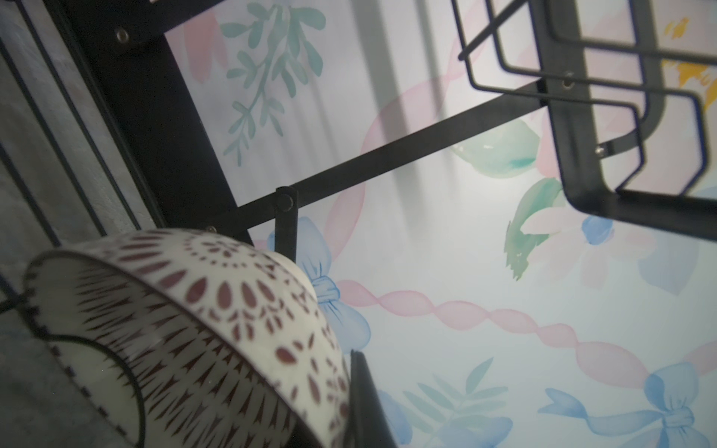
**does point (168, 416) sit closer to the lens than point (241, 121) does
Options: No | Yes**
Yes

**How far into the scene is point (317, 194), counting from the camera?
Options: 13.1 cm | 75.4 cm | 23.5 cm | 42.1 cm**
13.1 cm

**Quick one: how much further out is point (400, 34) than point (74, 72)?
Options: 10.5 cm | 5.4 cm**
5.4 cm

**what depth is point (574, 404) at
Options: 7.0 cm | 27.0 cm | 13.8 cm**
27.0 cm

**depth of point (346, 87)
Options: 33.8 cm | 19.6 cm**
19.6 cm

